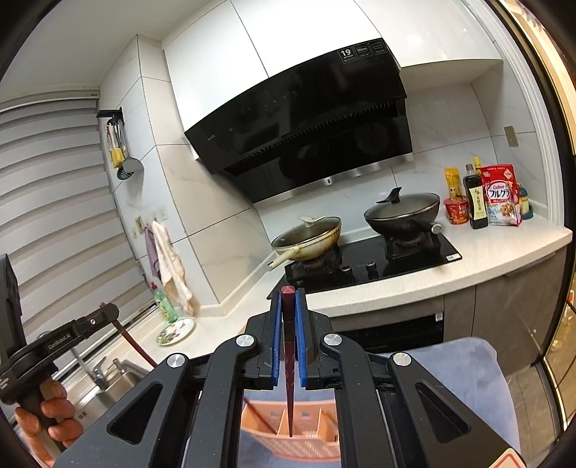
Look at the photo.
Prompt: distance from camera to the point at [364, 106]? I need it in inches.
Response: Roughly 25.8 in.

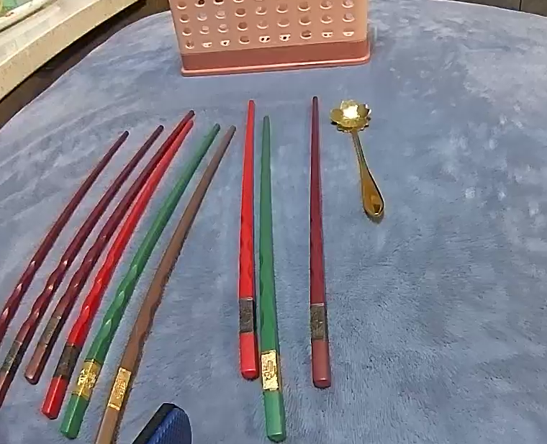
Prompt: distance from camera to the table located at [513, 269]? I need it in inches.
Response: Roughly 7.8 in.

